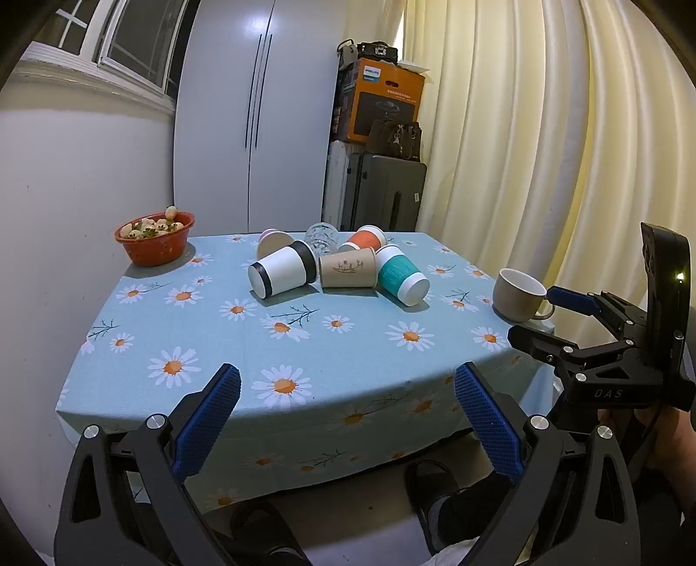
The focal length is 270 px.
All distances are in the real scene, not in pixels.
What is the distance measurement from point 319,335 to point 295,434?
130 mm

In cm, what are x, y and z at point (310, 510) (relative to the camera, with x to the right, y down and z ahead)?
(-8.4, 47.6, 43.8)

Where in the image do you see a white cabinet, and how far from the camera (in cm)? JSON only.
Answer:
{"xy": [257, 109], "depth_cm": 128.7}

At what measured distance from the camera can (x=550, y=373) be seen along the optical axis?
16.06 inches

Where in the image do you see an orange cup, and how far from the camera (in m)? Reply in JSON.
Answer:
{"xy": [365, 240], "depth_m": 0.511}

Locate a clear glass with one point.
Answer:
(322, 237)

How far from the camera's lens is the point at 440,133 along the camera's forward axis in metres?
1.198

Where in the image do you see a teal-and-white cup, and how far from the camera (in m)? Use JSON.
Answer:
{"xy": [400, 276], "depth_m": 0.412}

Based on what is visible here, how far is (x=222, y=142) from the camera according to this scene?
1317mm

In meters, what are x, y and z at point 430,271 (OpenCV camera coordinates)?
(0.176, -0.042, 0.561)

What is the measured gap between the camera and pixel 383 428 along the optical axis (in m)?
0.322

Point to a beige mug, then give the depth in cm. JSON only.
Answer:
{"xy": [520, 294], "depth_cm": 38.4}

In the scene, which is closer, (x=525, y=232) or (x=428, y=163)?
(x=525, y=232)

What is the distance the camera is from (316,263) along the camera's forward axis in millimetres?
414

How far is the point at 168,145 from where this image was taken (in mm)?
1185

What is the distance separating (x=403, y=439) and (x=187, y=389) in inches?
12.42

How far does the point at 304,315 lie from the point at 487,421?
0.318 meters

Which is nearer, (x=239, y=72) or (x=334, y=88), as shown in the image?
(x=239, y=72)

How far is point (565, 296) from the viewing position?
201 millimetres

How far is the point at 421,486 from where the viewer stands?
47.3cm

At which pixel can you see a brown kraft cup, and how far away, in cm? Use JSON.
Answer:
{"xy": [348, 268], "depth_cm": 42.0}

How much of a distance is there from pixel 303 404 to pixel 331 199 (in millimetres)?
1616
